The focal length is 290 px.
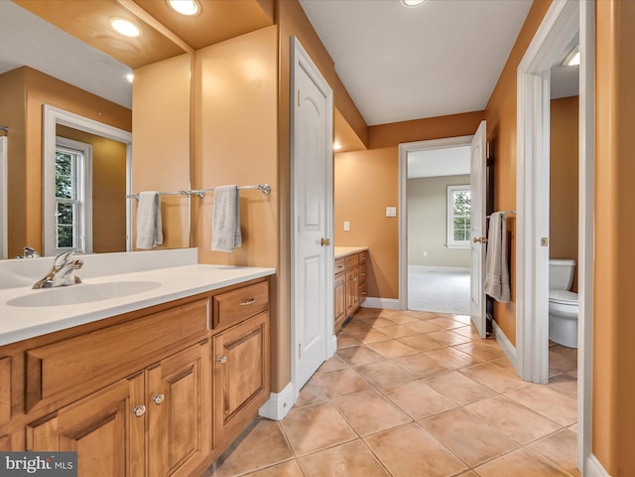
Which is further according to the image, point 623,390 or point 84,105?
point 84,105

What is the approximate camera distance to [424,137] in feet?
11.9

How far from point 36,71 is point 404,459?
2210 millimetres

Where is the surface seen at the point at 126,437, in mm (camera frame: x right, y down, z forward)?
(-541, 563, 835)

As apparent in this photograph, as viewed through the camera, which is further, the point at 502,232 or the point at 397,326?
the point at 397,326

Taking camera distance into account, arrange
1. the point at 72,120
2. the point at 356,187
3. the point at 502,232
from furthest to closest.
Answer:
the point at 356,187 > the point at 502,232 > the point at 72,120

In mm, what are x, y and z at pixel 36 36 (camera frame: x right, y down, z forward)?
(-1118, -802, 1172)

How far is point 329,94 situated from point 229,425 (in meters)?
2.22

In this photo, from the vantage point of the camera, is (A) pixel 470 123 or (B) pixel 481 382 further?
(A) pixel 470 123

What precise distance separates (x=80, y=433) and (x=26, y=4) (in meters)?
1.56

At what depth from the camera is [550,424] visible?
153 centimetres

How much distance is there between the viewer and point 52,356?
68 cm

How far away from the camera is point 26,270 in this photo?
1106 millimetres

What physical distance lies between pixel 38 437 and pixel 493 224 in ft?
9.53

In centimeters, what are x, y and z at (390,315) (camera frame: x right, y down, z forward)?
(88, 92, 354)

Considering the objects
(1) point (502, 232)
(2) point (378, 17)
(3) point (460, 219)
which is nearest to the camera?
(2) point (378, 17)

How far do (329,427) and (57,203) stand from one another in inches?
63.9

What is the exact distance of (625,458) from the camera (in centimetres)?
101

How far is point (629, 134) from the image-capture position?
1.01 meters

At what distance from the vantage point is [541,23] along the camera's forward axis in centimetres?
166

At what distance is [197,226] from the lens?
1.79m

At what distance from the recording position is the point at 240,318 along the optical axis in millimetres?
1332

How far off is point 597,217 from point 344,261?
202 cm
